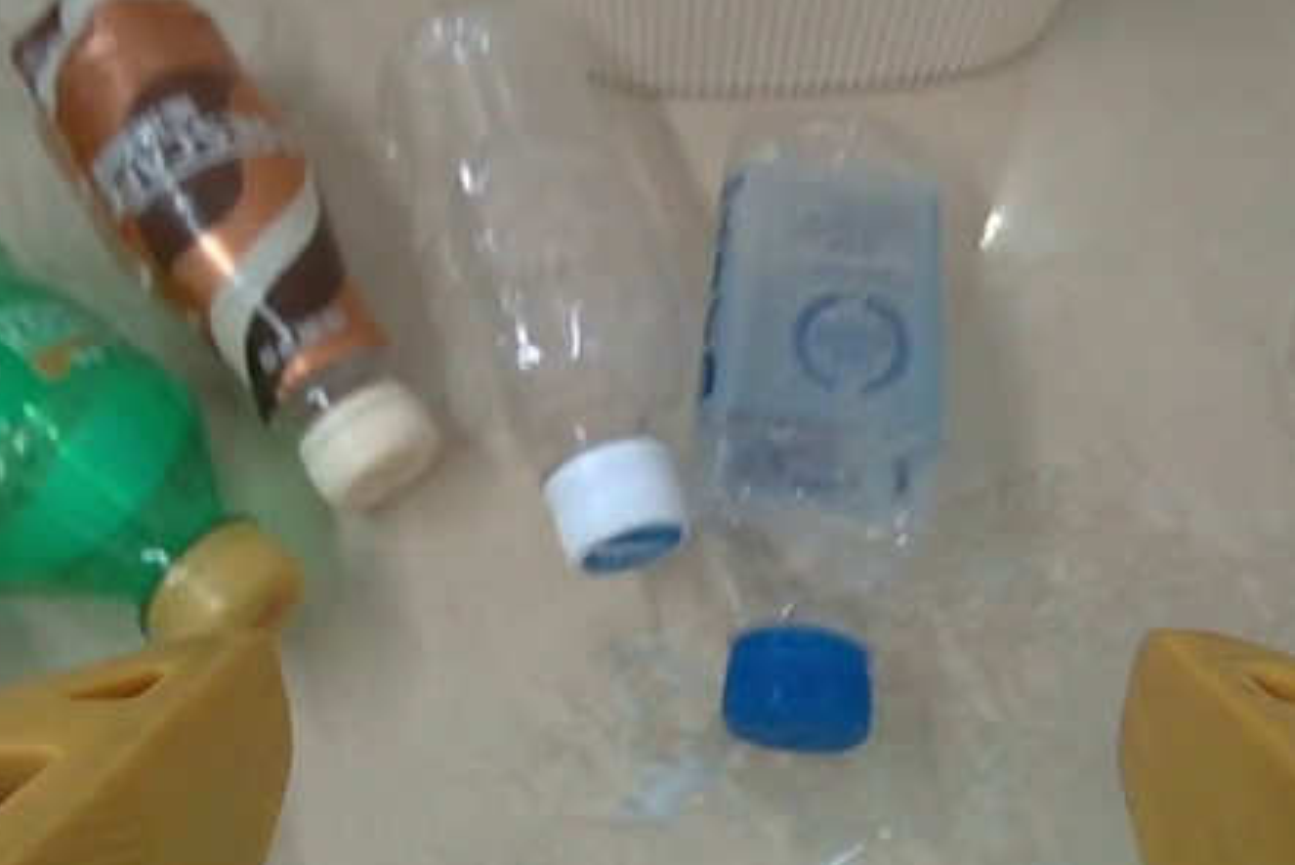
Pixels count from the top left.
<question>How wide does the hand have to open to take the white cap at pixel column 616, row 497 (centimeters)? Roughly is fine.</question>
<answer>3</answer>
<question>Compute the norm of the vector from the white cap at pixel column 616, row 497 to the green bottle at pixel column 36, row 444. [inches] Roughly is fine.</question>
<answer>5</answer>
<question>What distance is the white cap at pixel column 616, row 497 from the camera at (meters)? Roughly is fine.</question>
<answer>0.26</answer>
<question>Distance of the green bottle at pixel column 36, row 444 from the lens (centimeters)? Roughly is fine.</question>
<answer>25</answer>
